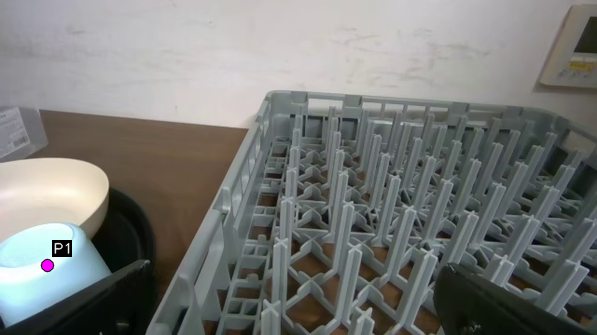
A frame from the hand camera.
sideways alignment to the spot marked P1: 16.7 centimetres left
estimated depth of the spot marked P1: 20.0 centimetres
